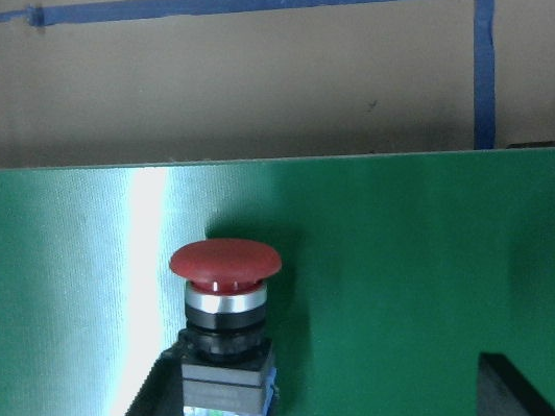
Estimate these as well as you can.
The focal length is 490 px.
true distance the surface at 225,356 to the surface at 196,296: 23 millimeters
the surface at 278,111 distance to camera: 256 millimeters
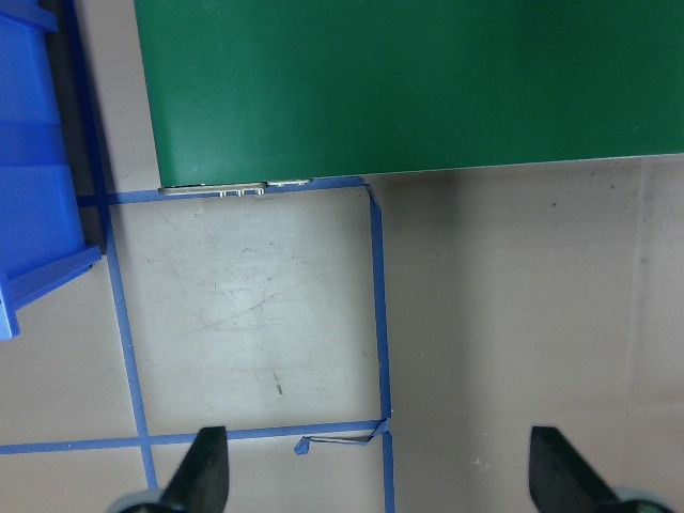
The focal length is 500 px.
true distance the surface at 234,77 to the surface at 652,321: 430 millimeters
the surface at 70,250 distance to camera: 409 millimeters
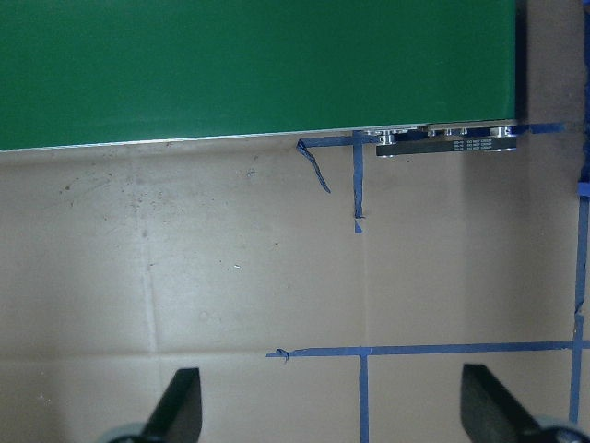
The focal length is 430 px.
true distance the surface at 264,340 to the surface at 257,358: 24 millimeters
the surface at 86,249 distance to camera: 497 millimeters
